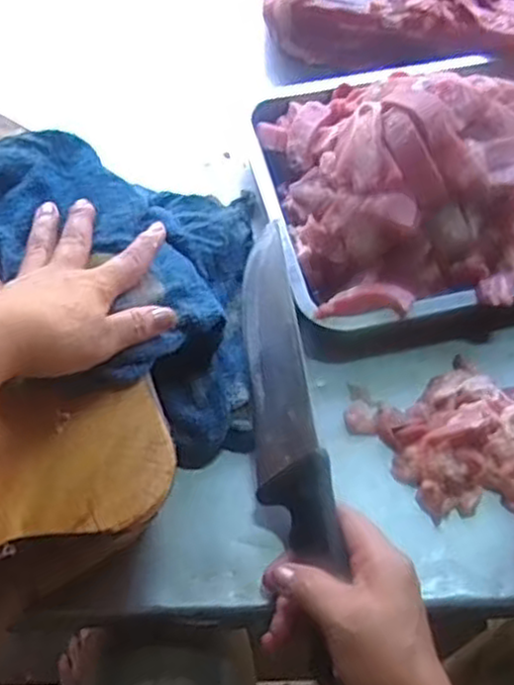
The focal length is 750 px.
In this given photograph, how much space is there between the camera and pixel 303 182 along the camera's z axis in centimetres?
60.6

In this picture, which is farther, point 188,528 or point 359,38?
point 359,38

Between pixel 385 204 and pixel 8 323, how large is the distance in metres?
0.296

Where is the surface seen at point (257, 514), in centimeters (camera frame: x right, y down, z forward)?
(0.1, 11.5, 49.6)

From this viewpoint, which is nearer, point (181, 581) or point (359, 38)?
point (181, 581)

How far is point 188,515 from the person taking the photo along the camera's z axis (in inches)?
19.77

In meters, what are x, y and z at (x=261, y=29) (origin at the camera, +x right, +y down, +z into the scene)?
(0.006, -0.322, 0.784)

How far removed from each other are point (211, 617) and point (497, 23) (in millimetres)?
577

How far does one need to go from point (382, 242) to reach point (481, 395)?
0.438 ft

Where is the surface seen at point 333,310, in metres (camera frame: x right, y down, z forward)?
(0.057, -0.023, 0.551)

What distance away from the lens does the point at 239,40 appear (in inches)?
31.05

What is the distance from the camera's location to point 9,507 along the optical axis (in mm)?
404

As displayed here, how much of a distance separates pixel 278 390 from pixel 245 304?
0.257ft

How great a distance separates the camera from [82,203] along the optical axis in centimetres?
51.2

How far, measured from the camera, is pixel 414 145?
560 millimetres

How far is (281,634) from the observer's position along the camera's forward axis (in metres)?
0.447

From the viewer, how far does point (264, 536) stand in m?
0.490

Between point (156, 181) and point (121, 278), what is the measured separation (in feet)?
0.799

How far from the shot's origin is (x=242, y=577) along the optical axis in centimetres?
47.8

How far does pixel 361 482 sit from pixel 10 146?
339 mm
